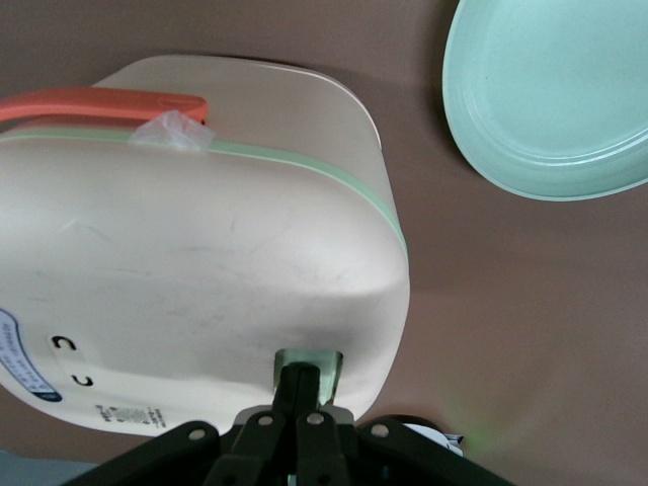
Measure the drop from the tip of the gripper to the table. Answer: About 18.4 cm
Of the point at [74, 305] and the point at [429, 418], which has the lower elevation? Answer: The point at [429, 418]
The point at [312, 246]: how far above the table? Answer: About 17.6 cm
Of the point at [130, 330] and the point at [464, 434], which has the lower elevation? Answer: The point at [464, 434]
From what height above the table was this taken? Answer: About 27.2 cm
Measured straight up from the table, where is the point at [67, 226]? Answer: About 17.9 cm
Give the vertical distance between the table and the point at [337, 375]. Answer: About 18.3 cm
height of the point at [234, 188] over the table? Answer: About 16.7 cm
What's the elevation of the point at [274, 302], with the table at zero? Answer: About 18.2 cm
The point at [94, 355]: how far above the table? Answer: About 18.4 cm
